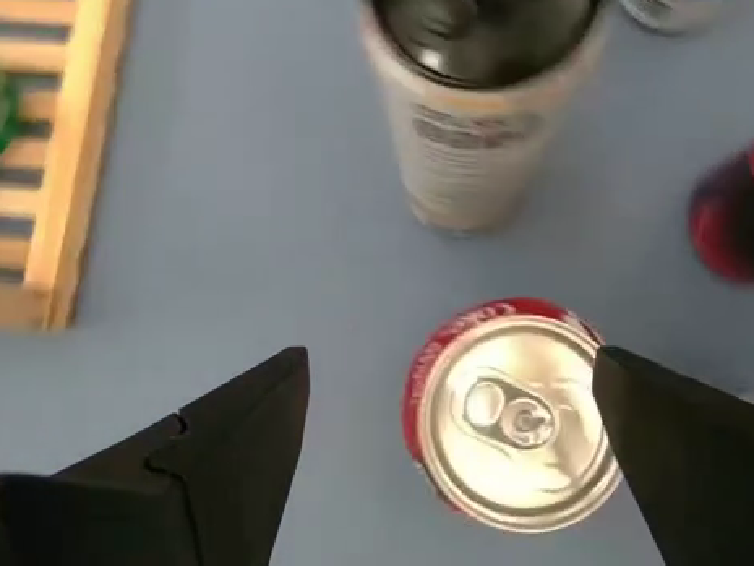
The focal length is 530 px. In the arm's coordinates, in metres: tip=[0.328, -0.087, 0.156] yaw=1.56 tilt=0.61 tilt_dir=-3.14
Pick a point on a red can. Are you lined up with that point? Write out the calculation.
Red can: at (511, 412)
Where the gripper would land if it went straight down: (445, 378)
Error right in the picture: about 0.016 m
Error up in the picture: about -0.008 m
Picture right, in the arm's axes = (cos(yaw), sin(yaw)) = (cos(1.56), sin(1.56)) = (0.011, 1.000)
Picture up, in the arm's axes = (-sin(yaw), cos(yaw)) = (-1.000, 0.011)
Move = error right * picture right + error up * picture up = 0.016 * (0.011, 1.000) + (-0.008) * (-1.000, 0.011) = (0.008, 0.016) m
Target = tip + move = (0.328, -0.087) + (0.008, 0.016) = (0.336, -0.071) m
Length of the move = sqrt(0.008^2 + 0.016^2) = 0.018 m
Lined up (within 0.02 m)? 0.018 < 0.02, so yes
